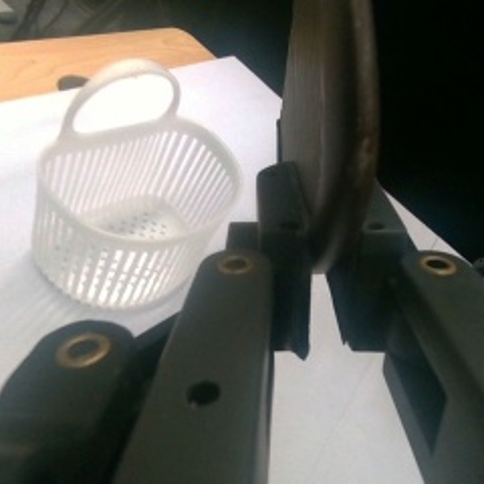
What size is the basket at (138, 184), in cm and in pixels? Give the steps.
True span: about 14.6 cm
Edge pixels: (69, 295), (174, 116)
Span in pixels = sqrt((174 - 69)^2 + (295 - 116)^2) = 208 px
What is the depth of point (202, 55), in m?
0.65
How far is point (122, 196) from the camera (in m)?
0.36
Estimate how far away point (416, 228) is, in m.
0.59
